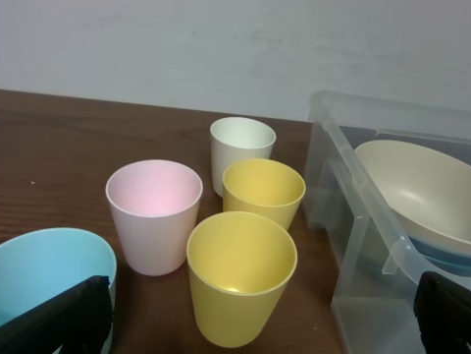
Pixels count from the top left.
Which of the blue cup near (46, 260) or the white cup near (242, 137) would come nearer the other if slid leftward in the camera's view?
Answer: the white cup
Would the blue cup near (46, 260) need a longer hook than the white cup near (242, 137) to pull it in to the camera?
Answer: no
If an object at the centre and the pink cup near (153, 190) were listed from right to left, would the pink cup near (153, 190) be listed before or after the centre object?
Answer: after
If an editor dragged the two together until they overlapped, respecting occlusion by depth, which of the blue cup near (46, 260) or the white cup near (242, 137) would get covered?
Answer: the white cup
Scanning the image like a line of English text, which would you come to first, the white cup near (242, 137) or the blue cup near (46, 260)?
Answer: the blue cup
